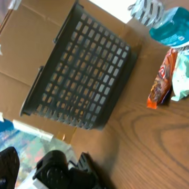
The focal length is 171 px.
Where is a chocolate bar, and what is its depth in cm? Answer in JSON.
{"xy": [160, 81], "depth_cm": 35.1}
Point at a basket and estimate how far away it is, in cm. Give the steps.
Position in the image: (81, 68)
Opposite edges: (60, 121), (107, 28)
Apparent span = √((107 − 60)² + (121 − 28)²) = 104 px
Actual span ≈ 34.0 cm
Distance = focal length × actual span ÷ apparent span = 171 × 34.0 ÷ 104 = 55.9 cm
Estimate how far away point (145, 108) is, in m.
0.411
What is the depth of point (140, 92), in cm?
47.2
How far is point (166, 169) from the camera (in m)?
0.277
